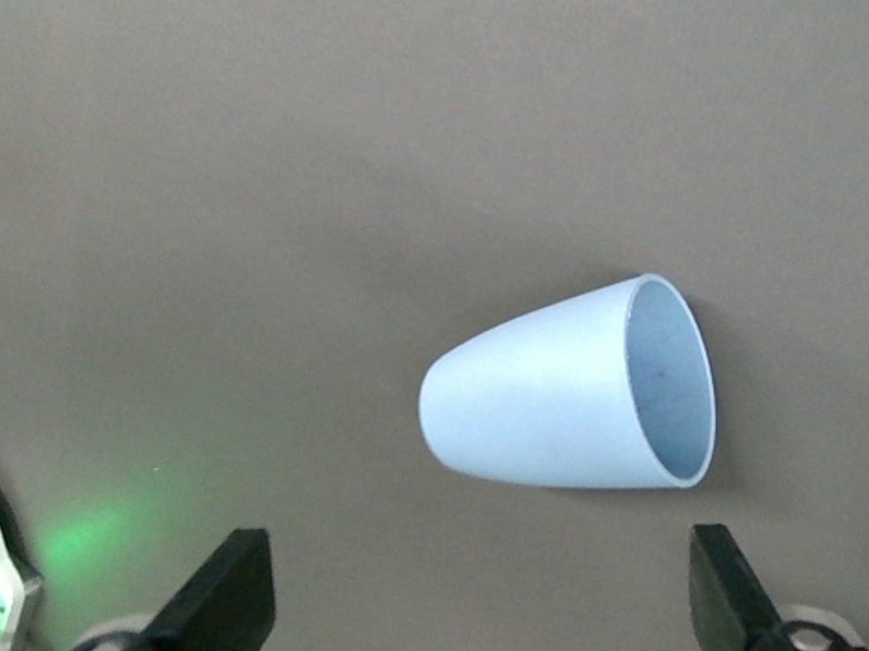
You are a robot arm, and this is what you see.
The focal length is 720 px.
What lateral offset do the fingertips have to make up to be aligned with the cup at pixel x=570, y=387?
Right: 0.024 m

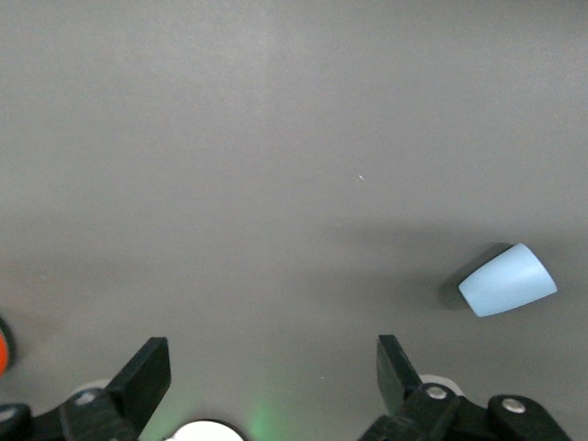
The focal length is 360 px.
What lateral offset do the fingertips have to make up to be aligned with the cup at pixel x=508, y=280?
Right: 0.302 m

